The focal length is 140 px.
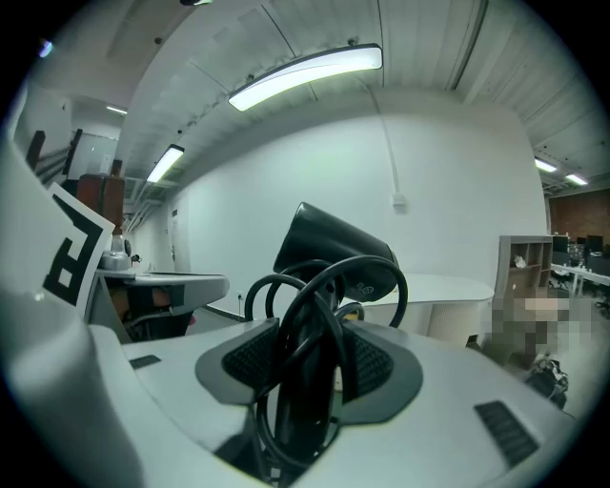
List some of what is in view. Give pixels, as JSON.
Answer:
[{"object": "cord", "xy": [287, 315]}]

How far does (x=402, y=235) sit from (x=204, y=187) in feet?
8.455

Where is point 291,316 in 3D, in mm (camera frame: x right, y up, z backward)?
(-12, -52, -100)

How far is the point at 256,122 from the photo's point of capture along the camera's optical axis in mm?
1429

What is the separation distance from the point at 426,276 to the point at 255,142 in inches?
85.42

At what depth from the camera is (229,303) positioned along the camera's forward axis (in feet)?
5.876

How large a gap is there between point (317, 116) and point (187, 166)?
95.70 inches

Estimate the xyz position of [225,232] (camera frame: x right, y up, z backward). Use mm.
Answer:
(-1040, 186, -1693)

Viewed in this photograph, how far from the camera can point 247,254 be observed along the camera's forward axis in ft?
5.200

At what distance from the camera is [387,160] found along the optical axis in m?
1.014

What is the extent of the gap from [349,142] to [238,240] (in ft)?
5.122

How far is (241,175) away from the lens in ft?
5.069

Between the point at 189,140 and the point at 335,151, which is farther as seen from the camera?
the point at 189,140

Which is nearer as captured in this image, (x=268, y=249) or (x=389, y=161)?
(x=389, y=161)

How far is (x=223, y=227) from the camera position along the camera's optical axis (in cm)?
170.0

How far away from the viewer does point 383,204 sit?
41.87 inches

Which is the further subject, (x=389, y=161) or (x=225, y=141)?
(x=225, y=141)

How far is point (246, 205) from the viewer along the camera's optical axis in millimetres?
1542
